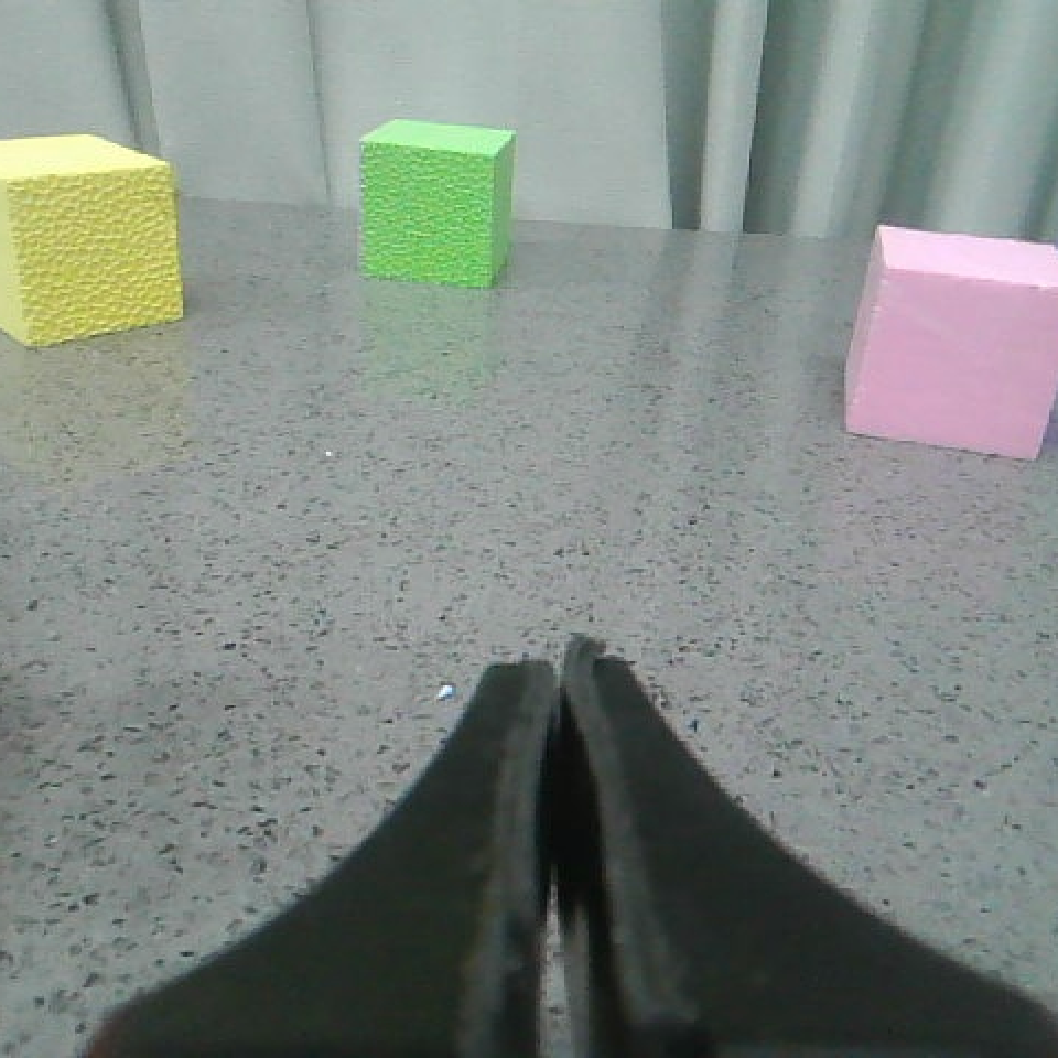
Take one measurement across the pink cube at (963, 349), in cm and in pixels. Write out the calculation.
Actual span ~ 7.5 cm
Edges: (949, 445), (981, 238)
Span in the image = sqrt((981 - 949)**2 + (445 - 238)**2) = 209 px
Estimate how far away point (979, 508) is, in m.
0.33
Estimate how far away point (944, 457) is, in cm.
36.2
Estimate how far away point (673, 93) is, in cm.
61.2
